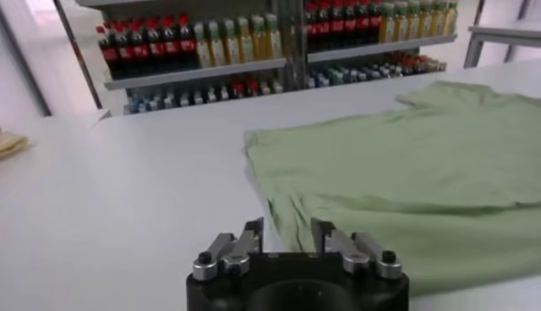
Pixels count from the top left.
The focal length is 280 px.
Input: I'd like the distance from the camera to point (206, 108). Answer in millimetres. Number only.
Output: 643
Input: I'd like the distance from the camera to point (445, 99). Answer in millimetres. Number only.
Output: 571
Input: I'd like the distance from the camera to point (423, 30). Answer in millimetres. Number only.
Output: 1511
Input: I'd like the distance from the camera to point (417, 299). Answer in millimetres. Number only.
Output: 220
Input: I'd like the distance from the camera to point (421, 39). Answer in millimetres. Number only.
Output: 1510
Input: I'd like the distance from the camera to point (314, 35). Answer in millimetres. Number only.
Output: 1427
